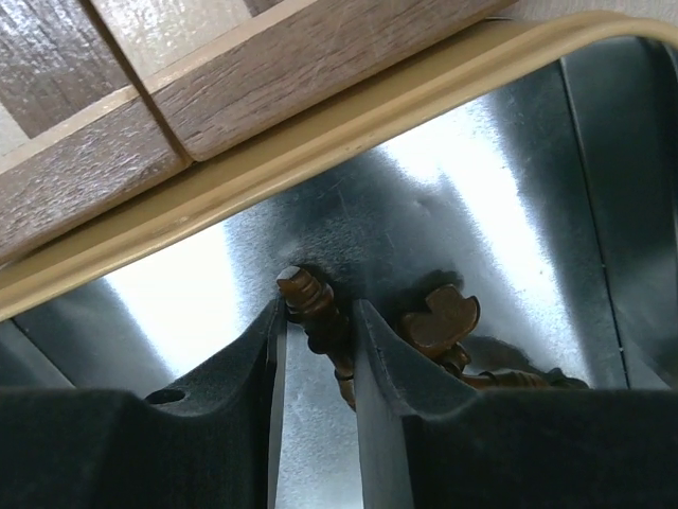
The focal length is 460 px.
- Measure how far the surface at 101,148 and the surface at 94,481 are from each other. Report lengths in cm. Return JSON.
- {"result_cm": 9.2}
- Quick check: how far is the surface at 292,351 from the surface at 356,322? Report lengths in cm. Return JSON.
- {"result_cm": 4.6}
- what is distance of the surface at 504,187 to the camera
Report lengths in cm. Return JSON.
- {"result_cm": 13.8}
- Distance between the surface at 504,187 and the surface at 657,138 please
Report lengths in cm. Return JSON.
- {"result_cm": 4.5}
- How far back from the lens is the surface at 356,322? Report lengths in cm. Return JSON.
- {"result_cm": 12.3}
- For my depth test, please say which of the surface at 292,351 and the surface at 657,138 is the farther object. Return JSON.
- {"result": "surface at 292,351"}
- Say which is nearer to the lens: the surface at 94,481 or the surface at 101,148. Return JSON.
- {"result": "surface at 94,481"}
